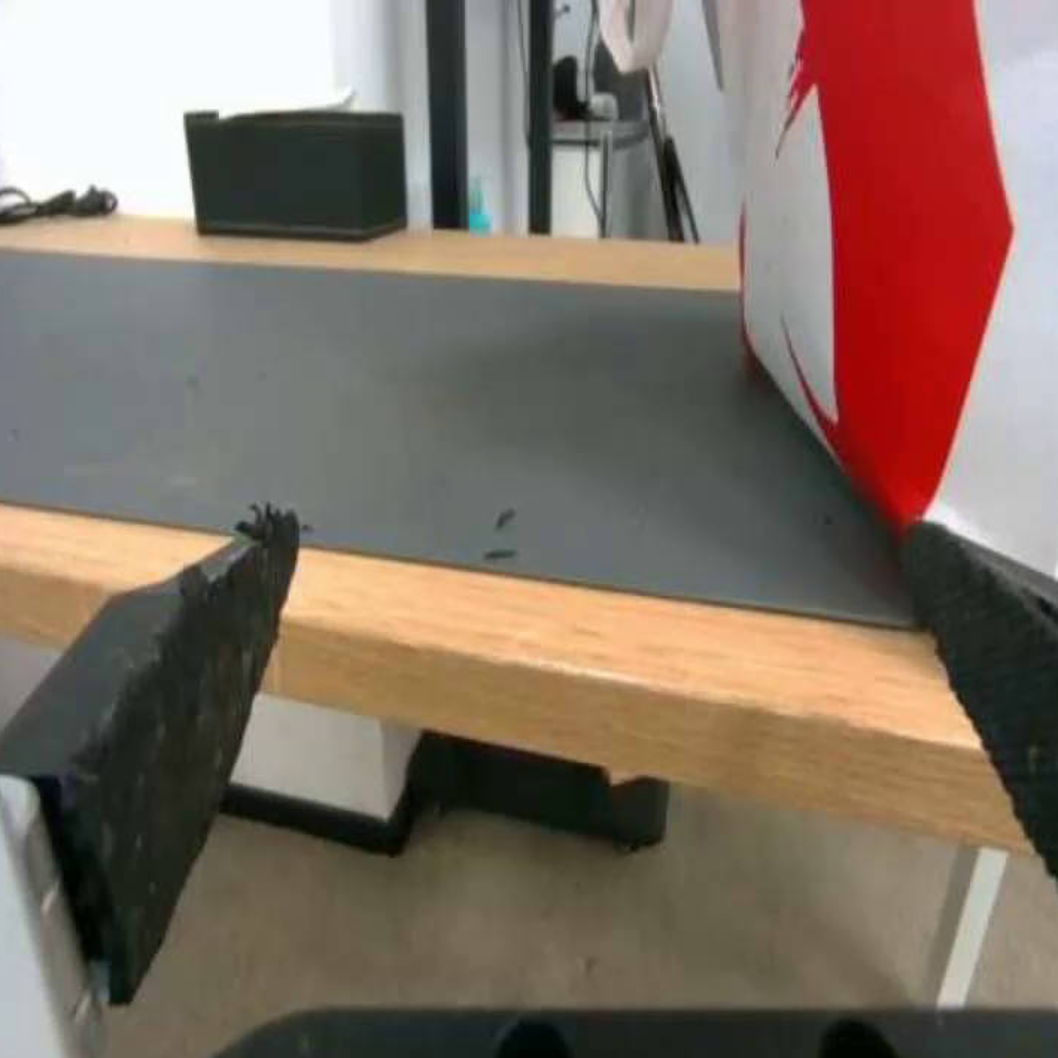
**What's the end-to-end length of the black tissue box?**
227 mm

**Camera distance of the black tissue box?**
755 mm

